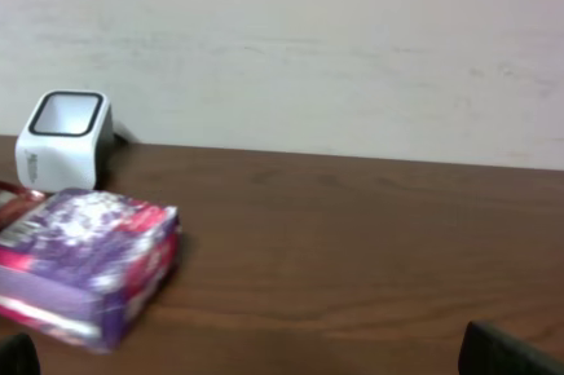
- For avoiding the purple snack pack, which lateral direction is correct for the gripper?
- right
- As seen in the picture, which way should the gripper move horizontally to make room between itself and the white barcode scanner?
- right
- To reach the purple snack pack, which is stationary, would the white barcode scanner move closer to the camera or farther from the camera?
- closer
